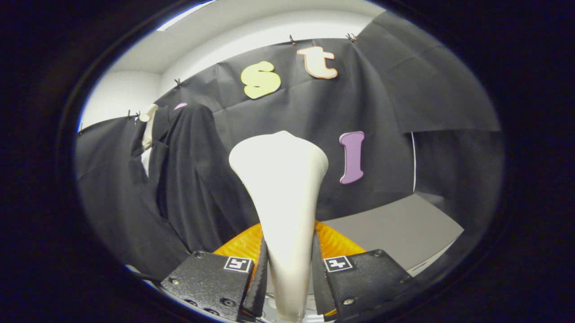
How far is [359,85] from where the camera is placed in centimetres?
59.0

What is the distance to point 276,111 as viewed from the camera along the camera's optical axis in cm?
62.8

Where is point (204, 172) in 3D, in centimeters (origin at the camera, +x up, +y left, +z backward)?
(-1.0, 15.2, -22.8)

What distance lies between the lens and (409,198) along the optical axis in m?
0.410

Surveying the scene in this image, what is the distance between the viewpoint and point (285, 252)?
0.092 m

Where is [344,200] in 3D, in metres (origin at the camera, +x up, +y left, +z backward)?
(-0.209, -0.298, -0.763)

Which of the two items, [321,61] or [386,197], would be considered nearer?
[321,61]

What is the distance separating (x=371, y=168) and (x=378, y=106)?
39.3 cm

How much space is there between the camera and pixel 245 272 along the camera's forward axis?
0.053m

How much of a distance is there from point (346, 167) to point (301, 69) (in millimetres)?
615

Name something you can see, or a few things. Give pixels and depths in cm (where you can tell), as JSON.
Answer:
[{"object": "white hanger", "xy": [148, 121]}, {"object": "white garment steamer", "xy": [280, 188]}, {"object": "black garment", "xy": [188, 179], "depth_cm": 23.0}]

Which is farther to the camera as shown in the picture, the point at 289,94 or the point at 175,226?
the point at 289,94

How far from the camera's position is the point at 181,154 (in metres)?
0.230

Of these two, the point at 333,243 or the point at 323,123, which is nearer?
the point at 333,243

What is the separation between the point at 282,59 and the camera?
56.7cm

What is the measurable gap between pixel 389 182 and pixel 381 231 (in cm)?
51.6

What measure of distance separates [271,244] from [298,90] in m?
0.702

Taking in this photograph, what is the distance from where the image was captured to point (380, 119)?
0.632 meters
